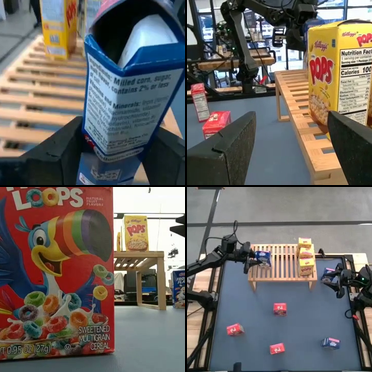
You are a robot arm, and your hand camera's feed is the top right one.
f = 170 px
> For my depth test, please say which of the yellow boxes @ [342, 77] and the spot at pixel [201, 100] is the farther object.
the spot at pixel [201, 100]
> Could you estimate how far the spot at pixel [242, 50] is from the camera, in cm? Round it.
70 cm
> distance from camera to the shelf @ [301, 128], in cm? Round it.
22 cm
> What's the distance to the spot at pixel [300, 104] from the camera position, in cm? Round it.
28 cm
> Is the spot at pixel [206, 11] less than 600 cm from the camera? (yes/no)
yes
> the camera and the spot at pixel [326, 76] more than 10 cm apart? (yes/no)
yes
